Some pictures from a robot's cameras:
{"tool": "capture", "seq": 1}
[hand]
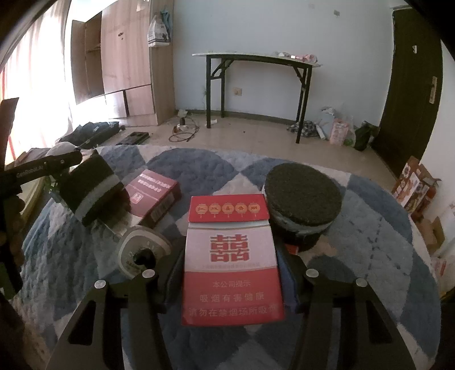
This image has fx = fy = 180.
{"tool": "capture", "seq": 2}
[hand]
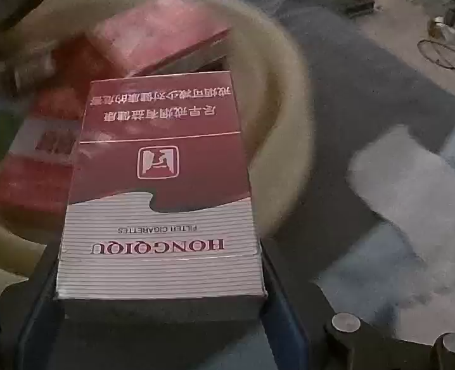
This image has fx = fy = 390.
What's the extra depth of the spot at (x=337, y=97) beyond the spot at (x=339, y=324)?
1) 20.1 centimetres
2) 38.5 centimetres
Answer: 1
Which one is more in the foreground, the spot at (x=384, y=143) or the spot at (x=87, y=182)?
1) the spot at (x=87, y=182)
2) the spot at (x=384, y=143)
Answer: 1
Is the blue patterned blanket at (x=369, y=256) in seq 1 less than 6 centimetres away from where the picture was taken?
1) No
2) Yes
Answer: 1
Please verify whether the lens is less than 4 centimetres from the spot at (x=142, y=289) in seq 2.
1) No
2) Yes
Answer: 1
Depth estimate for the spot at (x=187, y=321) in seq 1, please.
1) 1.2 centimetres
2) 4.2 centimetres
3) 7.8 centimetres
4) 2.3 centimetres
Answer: 3
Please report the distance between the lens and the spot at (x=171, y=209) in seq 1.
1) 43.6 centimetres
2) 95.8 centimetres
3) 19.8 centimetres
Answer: 3
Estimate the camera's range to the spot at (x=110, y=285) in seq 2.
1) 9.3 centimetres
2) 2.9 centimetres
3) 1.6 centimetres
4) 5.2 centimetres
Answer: 1
